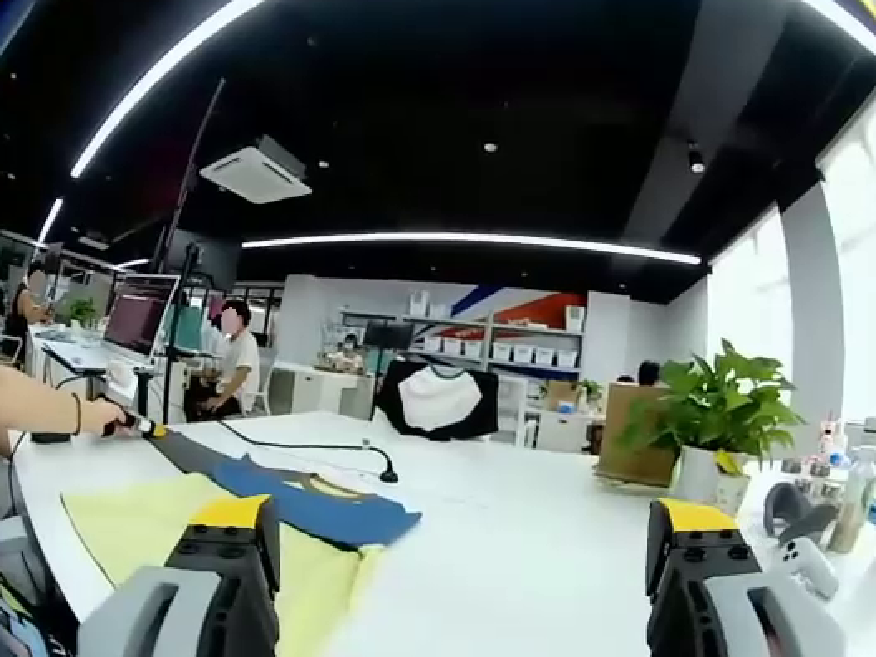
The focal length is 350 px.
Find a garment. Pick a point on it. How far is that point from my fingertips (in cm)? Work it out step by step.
Where the fingertips would meet: pixel (493, 487), depth ≈ 12.8 cm
Garment: pixel (476, 422), depth ≈ 124.3 cm
Ahead = object depth - fingertip depth = 124.3 - 12.8 = 111.5 cm
Right of the fingertips ≈ 3.3 cm
Down from the fingertips ≈ 22.3 cm
Total distance = sqrt(ahead^2 + right^2 + down^2) = sqrt(111.5^2 + 3.3^2 + 22.3^2) = 113.8 cm
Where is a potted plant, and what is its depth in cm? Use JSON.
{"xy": [724, 413], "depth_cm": 53.7}
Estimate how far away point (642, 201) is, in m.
2.851
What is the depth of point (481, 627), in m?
0.239
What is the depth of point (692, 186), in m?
2.358
